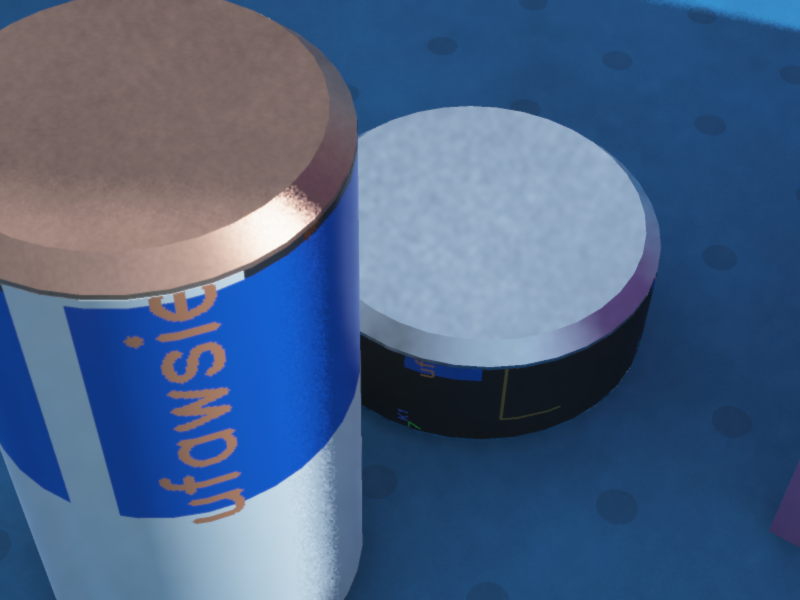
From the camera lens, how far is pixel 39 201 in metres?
0.172

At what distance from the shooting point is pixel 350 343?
0.211m

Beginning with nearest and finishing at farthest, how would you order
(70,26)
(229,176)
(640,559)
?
(229,176) → (70,26) → (640,559)

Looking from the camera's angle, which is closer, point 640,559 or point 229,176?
point 229,176

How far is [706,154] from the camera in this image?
0.364 metres

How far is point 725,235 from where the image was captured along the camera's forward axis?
13.49 inches

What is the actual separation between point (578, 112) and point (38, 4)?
0.573 feet

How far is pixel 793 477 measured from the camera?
0.265m

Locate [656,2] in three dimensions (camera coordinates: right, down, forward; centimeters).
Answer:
(8.3, -9.6, 41.3)

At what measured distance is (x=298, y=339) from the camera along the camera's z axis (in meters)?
0.190

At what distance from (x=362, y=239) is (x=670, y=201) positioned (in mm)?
103

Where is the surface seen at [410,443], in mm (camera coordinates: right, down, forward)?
(2, 33, 296)

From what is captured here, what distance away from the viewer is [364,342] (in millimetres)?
279

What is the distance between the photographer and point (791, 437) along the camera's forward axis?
299 millimetres

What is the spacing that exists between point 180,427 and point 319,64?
58 millimetres

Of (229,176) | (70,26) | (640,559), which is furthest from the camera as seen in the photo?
(640,559)

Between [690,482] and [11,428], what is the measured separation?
15.6 cm

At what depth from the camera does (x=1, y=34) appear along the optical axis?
197mm

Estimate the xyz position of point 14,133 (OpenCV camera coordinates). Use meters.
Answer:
(-0.055, -0.024, 0.181)

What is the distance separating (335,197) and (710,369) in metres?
0.159

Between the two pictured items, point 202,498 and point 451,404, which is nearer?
point 202,498
